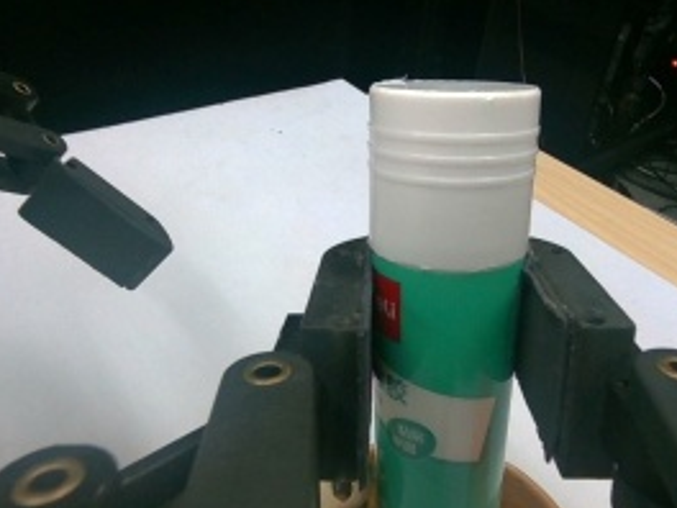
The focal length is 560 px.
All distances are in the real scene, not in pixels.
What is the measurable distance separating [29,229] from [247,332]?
0.15m

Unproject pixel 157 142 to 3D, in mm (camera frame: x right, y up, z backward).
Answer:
(-125, 78, -403)

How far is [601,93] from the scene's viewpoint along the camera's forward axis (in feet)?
4.45

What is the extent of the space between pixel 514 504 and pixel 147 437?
0.483ft

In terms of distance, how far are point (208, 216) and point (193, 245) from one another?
2.8 cm

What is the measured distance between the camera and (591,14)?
1.21 metres

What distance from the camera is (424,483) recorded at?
0.09 m

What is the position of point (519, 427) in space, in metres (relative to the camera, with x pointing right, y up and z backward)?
(0.076, -0.073, -0.227)

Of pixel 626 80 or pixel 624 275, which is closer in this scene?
pixel 624 275

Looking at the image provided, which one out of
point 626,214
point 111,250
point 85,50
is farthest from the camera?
point 85,50

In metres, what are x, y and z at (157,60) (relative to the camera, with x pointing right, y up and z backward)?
(-0.327, 0.355, -1.052)

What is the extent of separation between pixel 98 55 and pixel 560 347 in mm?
1056

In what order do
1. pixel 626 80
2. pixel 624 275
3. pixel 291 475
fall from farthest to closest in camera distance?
pixel 626 80
pixel 624 275
pixel 291 475

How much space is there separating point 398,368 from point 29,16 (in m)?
0.99

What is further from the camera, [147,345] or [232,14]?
[232,14]

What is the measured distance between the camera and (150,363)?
250 mm

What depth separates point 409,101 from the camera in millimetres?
78

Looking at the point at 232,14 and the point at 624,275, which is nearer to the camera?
the point at 624,275

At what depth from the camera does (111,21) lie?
3.158ft

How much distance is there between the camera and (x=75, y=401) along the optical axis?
0.23 meters

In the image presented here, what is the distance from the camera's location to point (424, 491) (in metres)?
0.09

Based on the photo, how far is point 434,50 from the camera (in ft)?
4.61

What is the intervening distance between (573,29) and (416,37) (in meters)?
0.38
